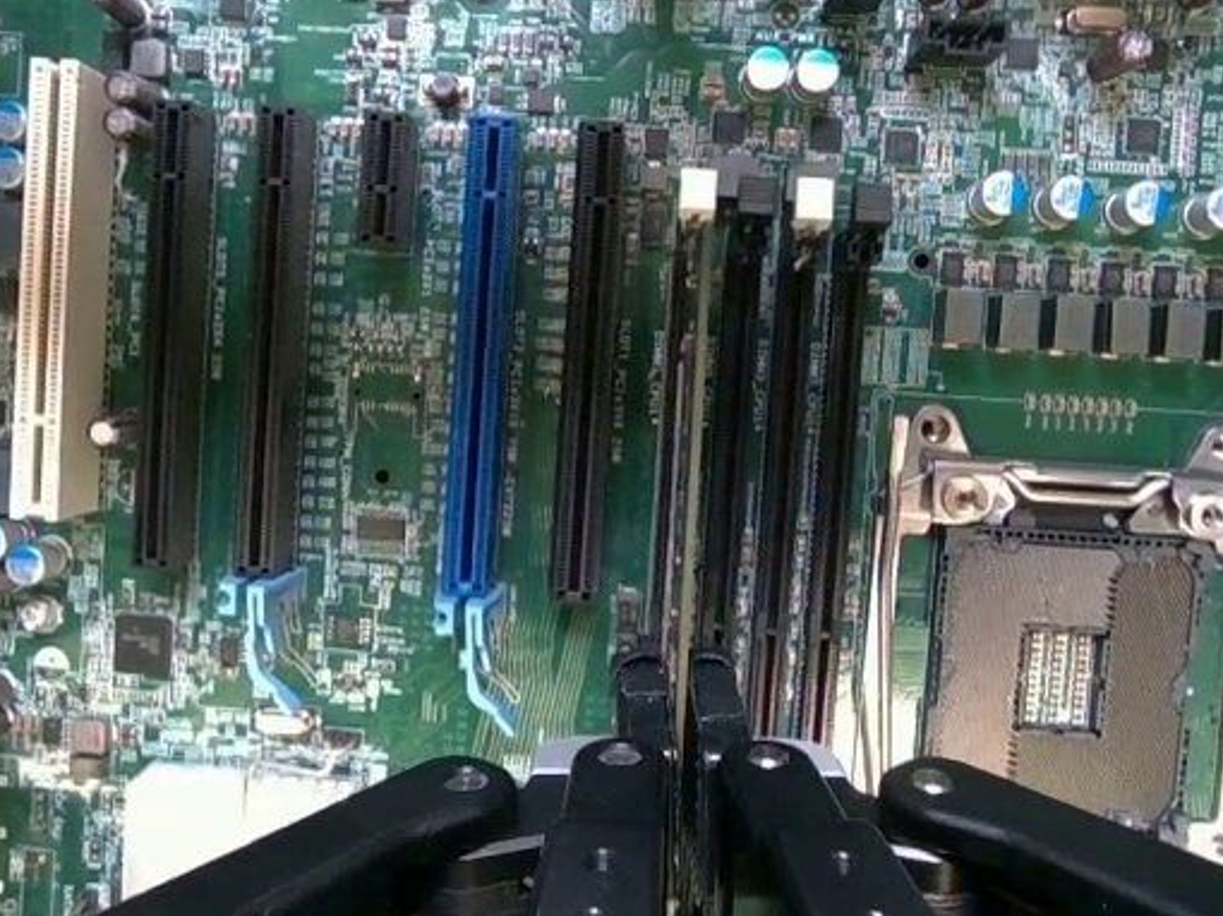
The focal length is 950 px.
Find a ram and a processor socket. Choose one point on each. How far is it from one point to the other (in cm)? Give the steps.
Ram: pixel (687, 454), depth: about 18.3 cm
Processor socket: pixel (1080, 646), depth: about 18.3 cm
Gap across the image: about 8.6 cm
Depth gap = 18.3 - 18.3 = 0.0 cm
Distance = sqrt(gap across the image^2 + depth gap^2) = sqrt(8.6^2 + 0.0^2) = 8.6 cm
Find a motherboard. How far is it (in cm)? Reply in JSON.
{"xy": [380, 430], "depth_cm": 18.9}
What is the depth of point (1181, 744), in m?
0.183
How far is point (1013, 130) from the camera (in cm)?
18.2
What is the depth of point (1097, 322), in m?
0.177
